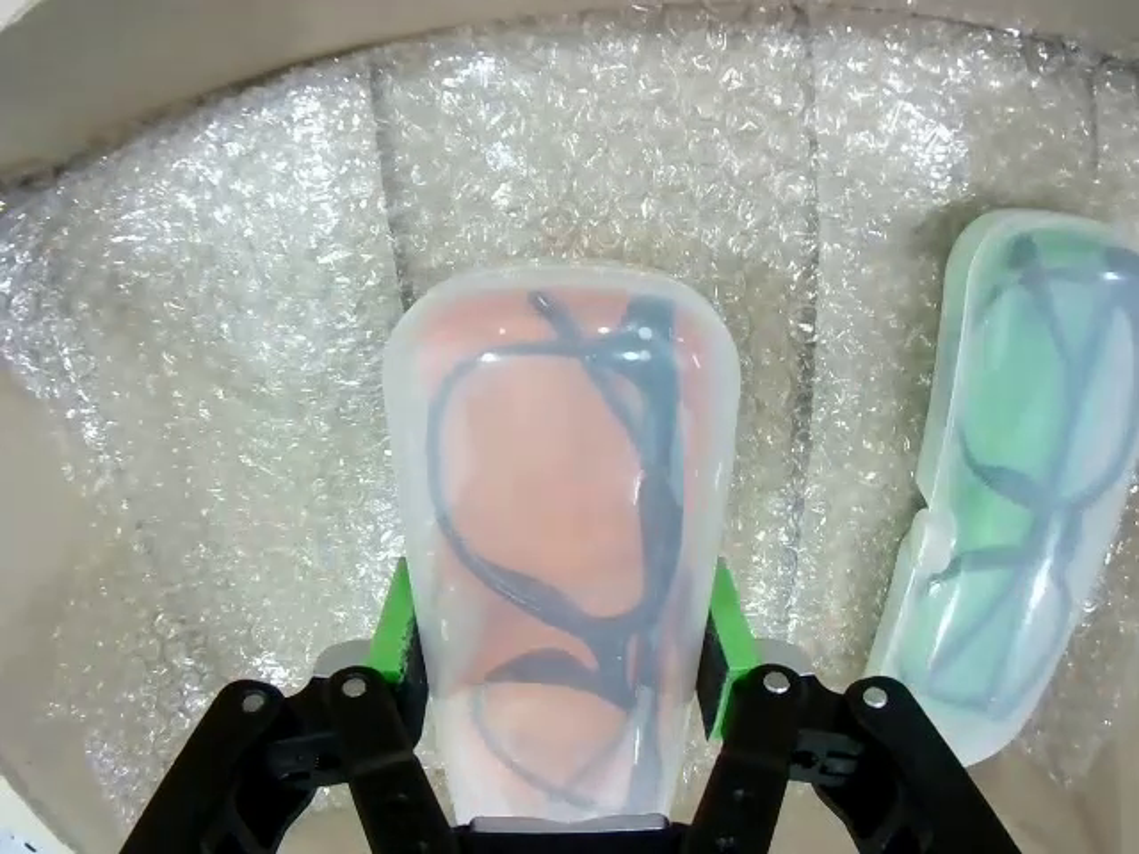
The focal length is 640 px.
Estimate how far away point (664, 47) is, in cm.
11.9
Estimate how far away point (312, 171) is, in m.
0.136
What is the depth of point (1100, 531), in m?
0.134
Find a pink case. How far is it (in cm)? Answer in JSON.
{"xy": [554, 536], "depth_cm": 11.2}
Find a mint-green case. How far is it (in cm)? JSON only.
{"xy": [1024, 463], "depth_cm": 12.6}
